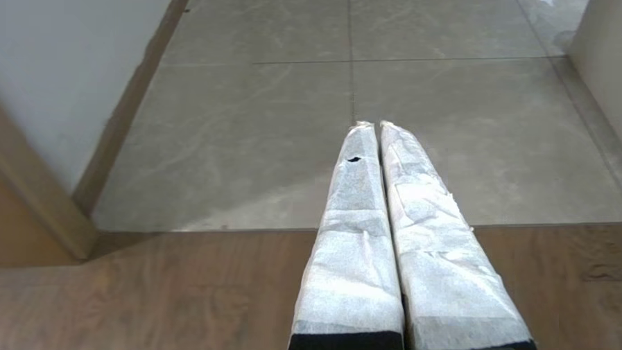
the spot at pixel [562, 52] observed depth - 135 centimetres
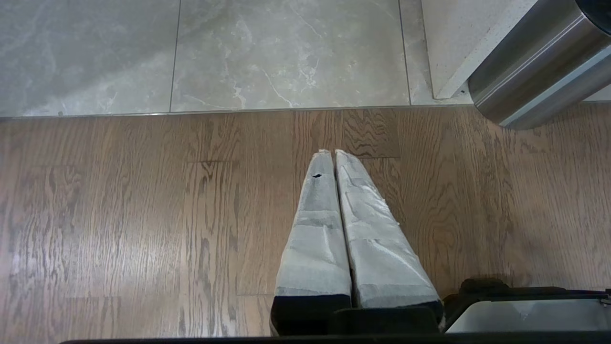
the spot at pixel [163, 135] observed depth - 77 centimetres
